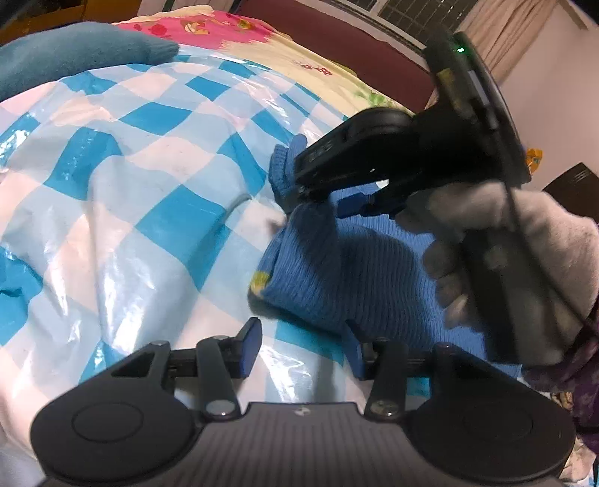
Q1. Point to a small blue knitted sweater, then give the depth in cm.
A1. (329,270), 17.2 centimetres

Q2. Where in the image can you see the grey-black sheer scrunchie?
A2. I can't see the grey-black sheer scrunchie here.

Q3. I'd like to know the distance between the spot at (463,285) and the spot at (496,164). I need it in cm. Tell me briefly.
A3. Around 6.7 centimetres, point to point.

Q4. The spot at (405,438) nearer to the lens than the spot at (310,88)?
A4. yes

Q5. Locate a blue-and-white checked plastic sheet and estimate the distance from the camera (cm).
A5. (149,180), 16.0 centimetres

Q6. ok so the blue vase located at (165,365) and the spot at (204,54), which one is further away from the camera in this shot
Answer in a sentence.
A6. I'd need a view that shows the blue vase, and this one doesn't.

